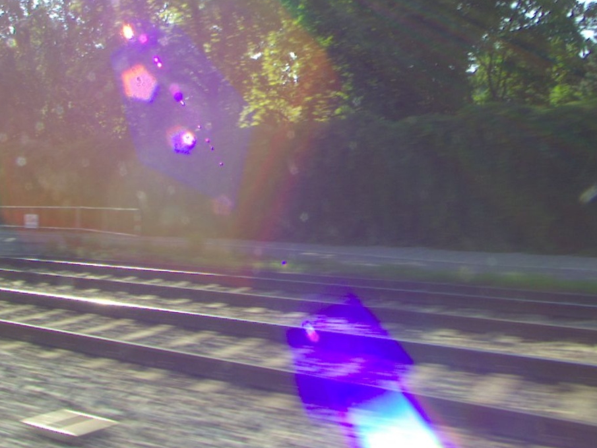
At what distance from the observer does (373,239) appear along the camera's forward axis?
1626 cm

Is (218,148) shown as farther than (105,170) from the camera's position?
No

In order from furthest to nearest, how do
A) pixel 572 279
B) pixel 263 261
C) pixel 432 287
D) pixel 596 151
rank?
1. pixel 596 151
2. pixel 263 261
3. pixel 572 279
4. pixel 432 287

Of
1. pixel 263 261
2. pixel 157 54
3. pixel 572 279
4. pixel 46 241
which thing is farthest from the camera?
pixel 157 54

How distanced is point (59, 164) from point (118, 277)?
11.3 m

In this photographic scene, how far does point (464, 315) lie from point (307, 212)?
28.4 feet

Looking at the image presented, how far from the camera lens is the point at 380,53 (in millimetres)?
21572

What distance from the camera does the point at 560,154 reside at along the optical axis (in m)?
14.0

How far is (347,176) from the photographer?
1650cm

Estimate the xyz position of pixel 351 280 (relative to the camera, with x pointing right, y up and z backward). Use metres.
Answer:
(0.84, -0.88, -10.63)

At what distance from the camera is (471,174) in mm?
14967

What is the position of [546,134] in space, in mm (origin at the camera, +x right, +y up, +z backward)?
(5165, 1827, -14104)

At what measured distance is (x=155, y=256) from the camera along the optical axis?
13.5 m

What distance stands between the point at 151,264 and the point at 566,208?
8685 mm

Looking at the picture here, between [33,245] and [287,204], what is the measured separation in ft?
22.7

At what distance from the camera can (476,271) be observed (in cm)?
1172

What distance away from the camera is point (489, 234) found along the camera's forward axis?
14.9 m

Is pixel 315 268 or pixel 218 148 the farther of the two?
pixel 218 148

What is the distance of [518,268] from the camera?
11.9m

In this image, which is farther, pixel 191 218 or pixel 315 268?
pixel 191 218

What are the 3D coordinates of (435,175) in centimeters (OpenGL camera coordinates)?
(316, 111, -1543)

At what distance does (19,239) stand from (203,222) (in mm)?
5511

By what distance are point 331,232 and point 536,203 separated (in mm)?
4657
